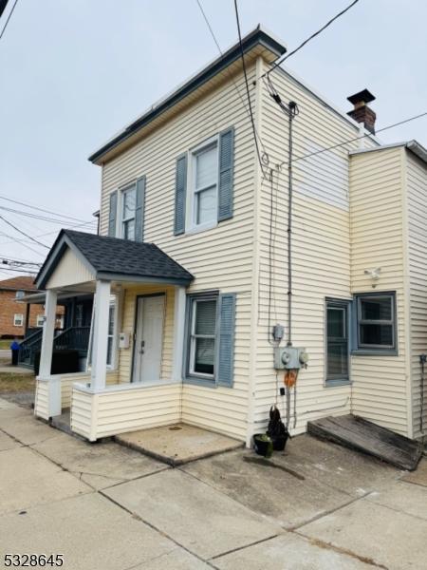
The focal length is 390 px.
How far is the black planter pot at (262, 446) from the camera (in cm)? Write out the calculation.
Edges: (264, 433), (264, 457)
Actual span ≈ 32.4 cm
Apparent span = 457 - 433 = 24 px
Distance from the camera = focal length * actual span / apparent span = 390 * 32.4 / 24 = 526.5 cm
